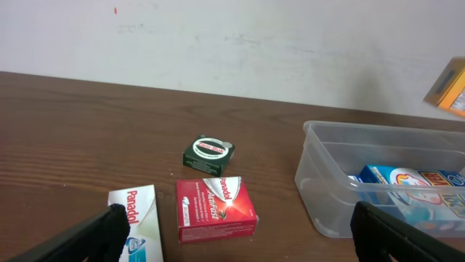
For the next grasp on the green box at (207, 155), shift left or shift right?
Left
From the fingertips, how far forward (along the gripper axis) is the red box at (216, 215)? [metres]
Around 0.123 metres
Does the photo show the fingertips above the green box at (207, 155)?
No
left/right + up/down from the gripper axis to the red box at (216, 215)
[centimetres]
1.9 centimetres to the left, 12.6 centimetres down
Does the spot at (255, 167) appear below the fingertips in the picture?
No
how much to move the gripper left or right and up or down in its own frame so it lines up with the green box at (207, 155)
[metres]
0.041 metres to the left, 0.117 metres down
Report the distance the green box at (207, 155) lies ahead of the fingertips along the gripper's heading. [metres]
Around 0.235 metres
